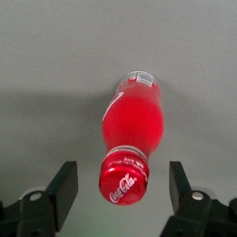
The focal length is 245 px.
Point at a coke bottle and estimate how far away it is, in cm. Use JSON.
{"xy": [132, 130], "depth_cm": 17.4}
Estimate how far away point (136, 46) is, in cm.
29.2
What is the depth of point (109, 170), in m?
0.139
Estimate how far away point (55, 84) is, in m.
0.307
